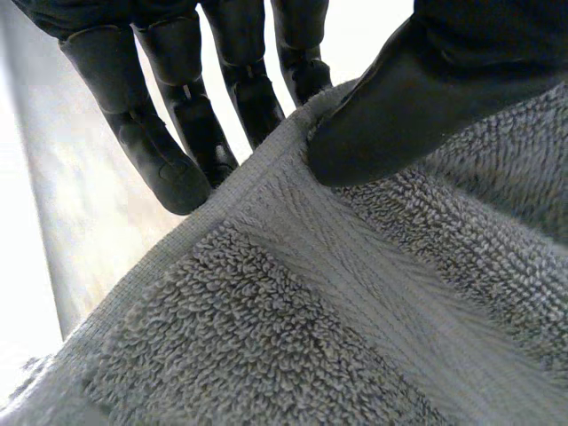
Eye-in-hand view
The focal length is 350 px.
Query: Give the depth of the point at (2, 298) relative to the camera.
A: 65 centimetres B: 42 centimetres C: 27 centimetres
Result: A
